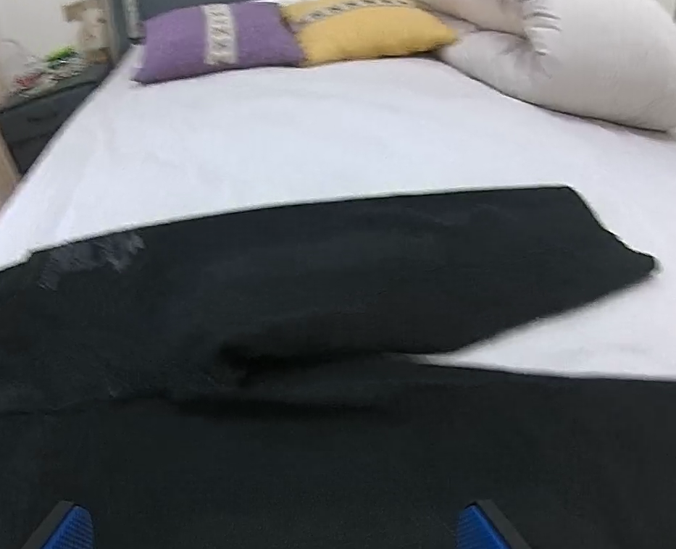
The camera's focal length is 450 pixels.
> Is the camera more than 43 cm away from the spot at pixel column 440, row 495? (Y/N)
N
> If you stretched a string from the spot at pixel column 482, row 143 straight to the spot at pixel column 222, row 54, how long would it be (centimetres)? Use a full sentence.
Taking depth into account, the spot at pixel column 482, row 143 and the spot at pixel column 222, row 54 are 66.4 cm apart.
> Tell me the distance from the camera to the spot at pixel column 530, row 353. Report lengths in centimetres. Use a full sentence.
The depth of the spot at pixel column 530, row 353 is 31.0 cm.
